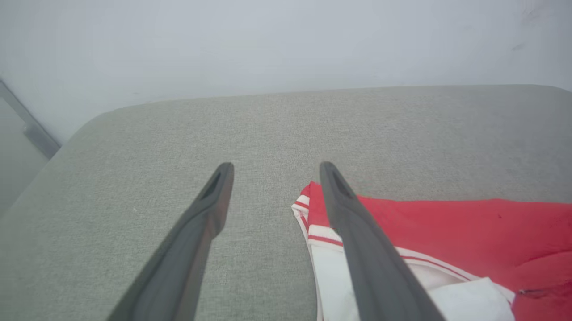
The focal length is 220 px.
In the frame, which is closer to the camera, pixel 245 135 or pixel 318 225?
pixel 318 225

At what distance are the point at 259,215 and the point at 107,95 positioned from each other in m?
0.637

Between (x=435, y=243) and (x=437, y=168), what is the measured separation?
0.110 meters

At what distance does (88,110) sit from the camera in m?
0.621

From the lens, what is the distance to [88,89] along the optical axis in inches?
22.75

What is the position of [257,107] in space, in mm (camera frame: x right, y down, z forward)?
(-53, -87, 404)

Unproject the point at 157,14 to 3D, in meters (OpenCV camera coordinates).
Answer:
(-0.290, -0.314, 0.476)

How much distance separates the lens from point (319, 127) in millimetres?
347

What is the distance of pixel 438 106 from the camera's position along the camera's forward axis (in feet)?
1.276

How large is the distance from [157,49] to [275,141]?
0.436m

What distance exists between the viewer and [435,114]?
369mm

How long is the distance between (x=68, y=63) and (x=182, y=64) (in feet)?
0.948

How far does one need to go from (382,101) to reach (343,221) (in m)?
0.387

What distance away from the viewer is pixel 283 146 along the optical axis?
1.040 ft

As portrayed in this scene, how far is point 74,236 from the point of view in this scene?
0.230m

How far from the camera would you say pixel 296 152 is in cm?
30.6

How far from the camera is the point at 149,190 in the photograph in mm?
268

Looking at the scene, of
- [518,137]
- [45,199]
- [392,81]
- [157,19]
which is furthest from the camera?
[392,81]

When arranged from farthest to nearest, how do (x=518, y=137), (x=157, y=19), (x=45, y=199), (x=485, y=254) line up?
(x=157, y=19) > (x=518, y=137) > (x=45, y=199) > (x=485, y=254)

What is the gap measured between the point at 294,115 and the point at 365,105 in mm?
134

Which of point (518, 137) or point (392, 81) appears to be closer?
point (518, 137)

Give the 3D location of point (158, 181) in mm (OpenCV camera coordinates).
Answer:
(-163, 35, 278)
